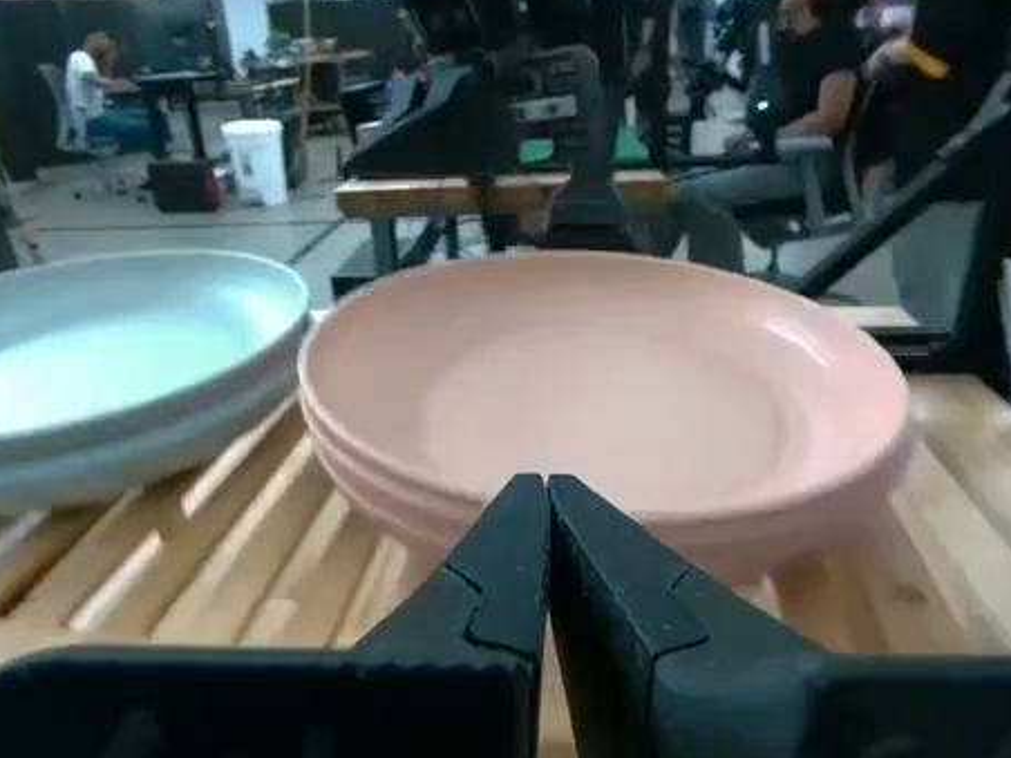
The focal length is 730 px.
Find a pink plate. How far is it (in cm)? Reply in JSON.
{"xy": [643, 374], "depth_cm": 29.3}
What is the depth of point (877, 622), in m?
0.194
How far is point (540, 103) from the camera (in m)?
0.387
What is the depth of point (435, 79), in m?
0.406
